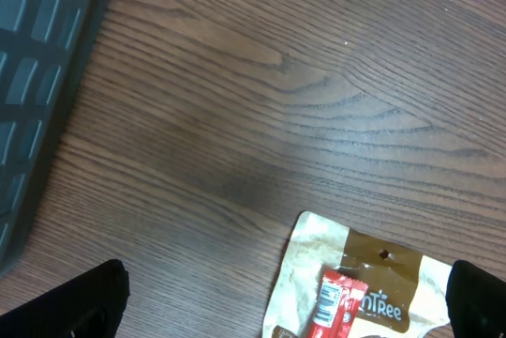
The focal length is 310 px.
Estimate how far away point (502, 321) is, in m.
0.066
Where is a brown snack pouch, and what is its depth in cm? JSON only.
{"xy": [406, 277], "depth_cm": 25.6}
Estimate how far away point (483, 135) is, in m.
0.250
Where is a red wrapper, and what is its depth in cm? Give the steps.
Position in the image: (343, 290)
Opposite edges: (318, 303), (354, 315)
Apparent size = √((354 − 318)² + (315 − 303)²) = 38 px
True size ≈ 2.9 cm
Distance from the camera = focal length × true size ÷ apparent size = 310 × 2.9 ÷ 38 = 23.7 cm
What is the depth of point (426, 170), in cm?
25.3
